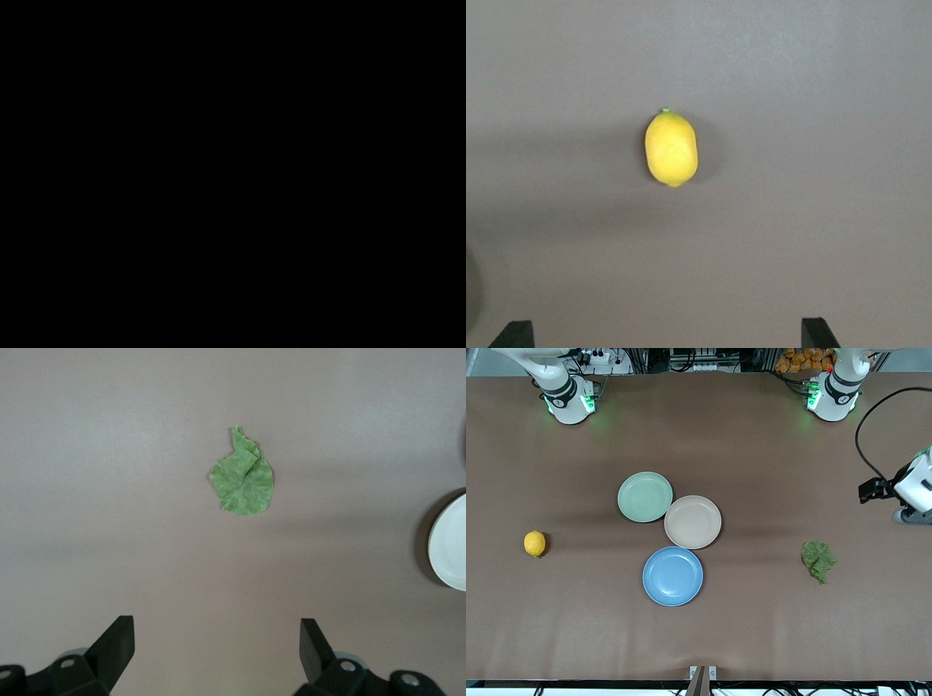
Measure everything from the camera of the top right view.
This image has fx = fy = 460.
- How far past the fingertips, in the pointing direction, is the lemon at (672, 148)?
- Around 353 mm
